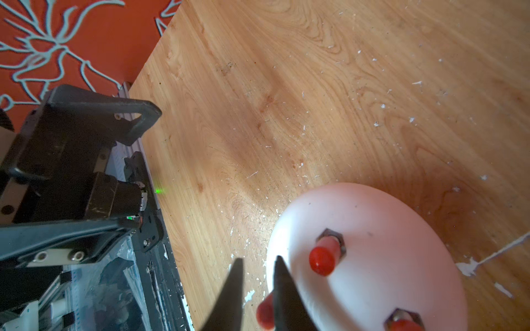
side-to-side offset of the protruding screws @ (329,234) from fingertips
Measure in inches.
Right: 1.5 inches.
Determine the axial distance between the fingertips and the protruding screws @ (329,234). Measure in inches.
0.4 inches.
Tell me the gap between the fingertips and the red screw protection sleeves @ (323,259). Measure in inches.
1.3 inches.
Is moving up or moving down in the wrist cam view what aims the gripper at the protruding screws @ (329,234)?
Up.
